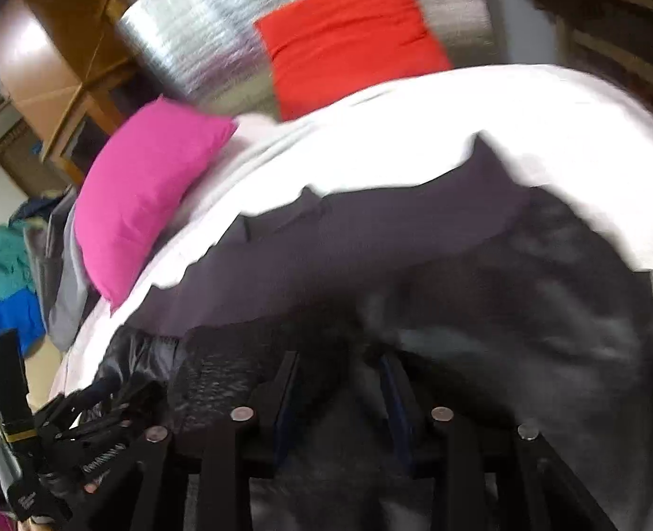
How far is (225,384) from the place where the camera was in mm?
153

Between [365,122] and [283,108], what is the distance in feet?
0.992

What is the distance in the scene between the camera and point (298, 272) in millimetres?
198

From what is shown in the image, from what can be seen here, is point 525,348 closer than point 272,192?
Yes

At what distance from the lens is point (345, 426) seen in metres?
0.118

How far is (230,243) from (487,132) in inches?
11.96

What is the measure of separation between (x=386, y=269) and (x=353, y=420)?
8.7 centimetres

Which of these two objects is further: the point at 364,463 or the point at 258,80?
the point at 258,80

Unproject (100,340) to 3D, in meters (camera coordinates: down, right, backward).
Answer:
(0.134, -0.434, -0.421)

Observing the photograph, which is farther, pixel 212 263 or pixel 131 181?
pixel 131 181

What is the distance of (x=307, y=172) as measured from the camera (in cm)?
36.8

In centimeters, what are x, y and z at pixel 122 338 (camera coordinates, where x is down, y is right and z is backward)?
(8.3, -24.6, -27.8)

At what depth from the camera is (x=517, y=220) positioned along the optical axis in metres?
0.147

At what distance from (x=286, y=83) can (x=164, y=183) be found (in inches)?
14.91

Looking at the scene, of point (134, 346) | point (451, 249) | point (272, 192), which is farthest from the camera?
point (272, 192)

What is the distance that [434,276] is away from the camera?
145mm

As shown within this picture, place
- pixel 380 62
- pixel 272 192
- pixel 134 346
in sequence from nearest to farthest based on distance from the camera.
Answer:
pixel 134 346 → pixel 272 192 → pixel 380 62

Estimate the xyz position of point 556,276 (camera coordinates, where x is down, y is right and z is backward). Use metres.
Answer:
(0.004, 0.115, -0.113)

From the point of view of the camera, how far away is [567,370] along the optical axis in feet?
0.284

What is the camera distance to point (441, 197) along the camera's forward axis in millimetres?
197

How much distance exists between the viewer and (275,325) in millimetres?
170

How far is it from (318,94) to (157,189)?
1.214 feet

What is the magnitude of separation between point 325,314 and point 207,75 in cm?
91.5
